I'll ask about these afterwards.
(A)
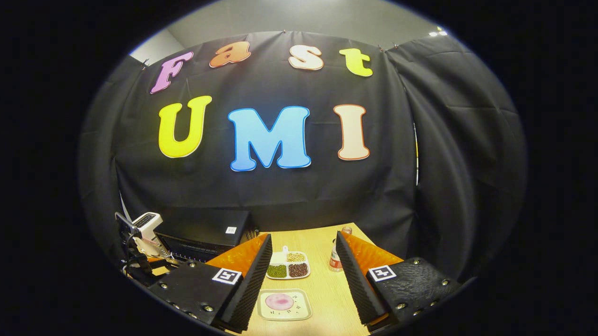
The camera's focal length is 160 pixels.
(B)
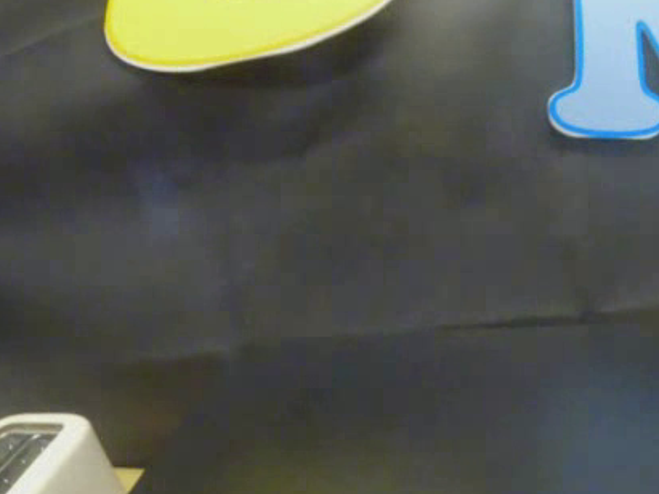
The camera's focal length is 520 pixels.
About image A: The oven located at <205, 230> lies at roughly 36 centimetres from the camera.
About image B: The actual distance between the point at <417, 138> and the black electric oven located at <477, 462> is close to 31 centimetres.
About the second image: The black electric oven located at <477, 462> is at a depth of 19 centimetres.
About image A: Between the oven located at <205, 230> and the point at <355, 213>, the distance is 66 centimetres.
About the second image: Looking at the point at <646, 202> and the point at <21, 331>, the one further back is the point at <21, 331>.
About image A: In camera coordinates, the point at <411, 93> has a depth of 53 centimetres.
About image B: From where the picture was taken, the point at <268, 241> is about 46 centimetres away.
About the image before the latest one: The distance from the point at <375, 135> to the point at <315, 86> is 37 centimetres.
